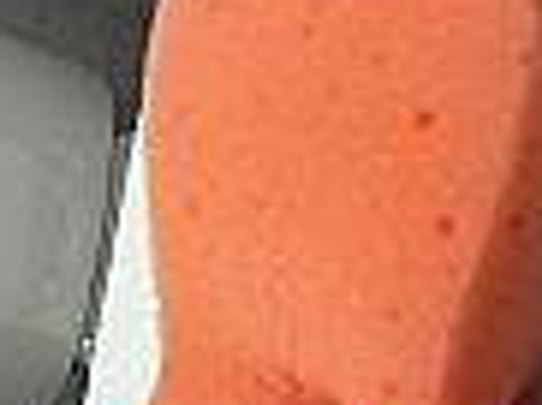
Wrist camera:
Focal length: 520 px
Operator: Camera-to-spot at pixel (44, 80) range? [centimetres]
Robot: about 47.9 centimetres
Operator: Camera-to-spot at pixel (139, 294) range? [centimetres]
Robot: about 32.6 centimetres
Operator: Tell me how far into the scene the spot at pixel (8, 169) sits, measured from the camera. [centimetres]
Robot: about 44.3 centimetres
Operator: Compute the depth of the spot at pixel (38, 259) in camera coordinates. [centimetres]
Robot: about 45.9 centimetres
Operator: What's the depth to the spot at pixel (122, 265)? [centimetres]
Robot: about 35.0 centimetres
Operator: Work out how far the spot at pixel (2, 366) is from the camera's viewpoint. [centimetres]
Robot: about 46.2 centimetres
